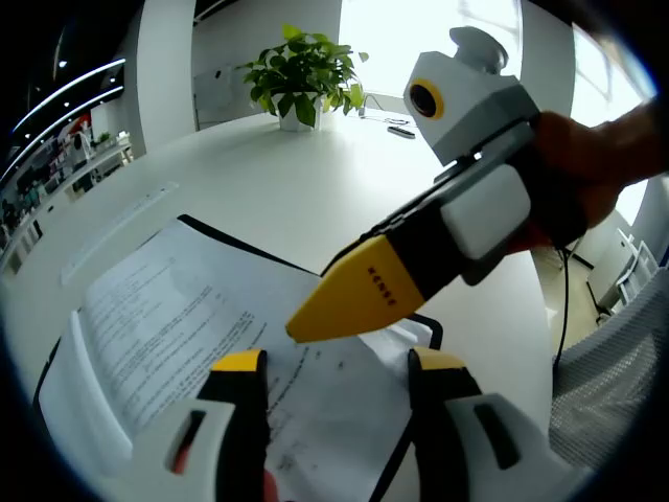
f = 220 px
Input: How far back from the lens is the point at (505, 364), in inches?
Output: 4.7 inches
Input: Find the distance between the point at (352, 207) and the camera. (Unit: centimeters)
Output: 26.6 centimeters
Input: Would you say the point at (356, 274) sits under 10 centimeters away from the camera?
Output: yep
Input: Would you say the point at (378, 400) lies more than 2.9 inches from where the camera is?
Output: yep
